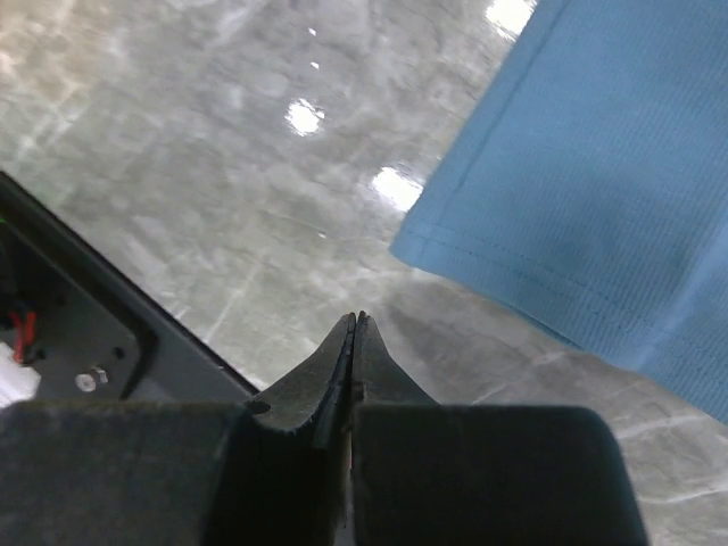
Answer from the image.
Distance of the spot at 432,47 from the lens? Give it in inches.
Approximately 5.6 inches.
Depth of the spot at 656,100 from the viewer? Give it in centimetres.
Close to 12.6 centimetres.
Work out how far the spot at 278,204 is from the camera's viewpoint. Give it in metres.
The camera is 0.175 metres from the spot at 278,204.
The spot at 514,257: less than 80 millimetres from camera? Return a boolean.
false
